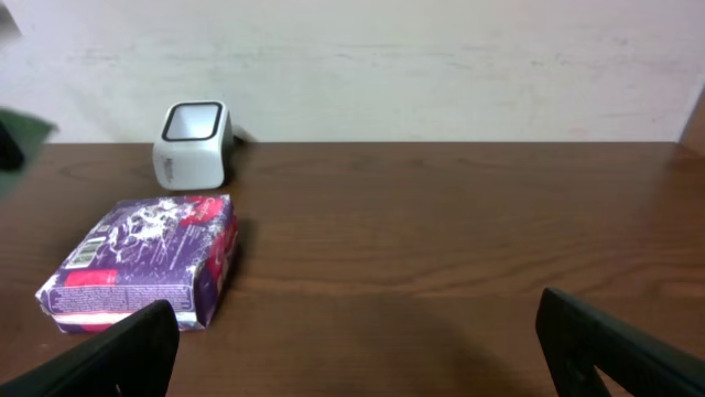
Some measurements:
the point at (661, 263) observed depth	347 millimeters
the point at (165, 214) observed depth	319 millimeters
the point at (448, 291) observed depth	320 millimeters
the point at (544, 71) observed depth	549 millimeters
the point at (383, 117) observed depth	590 millimeters
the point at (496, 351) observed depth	268 millimeters
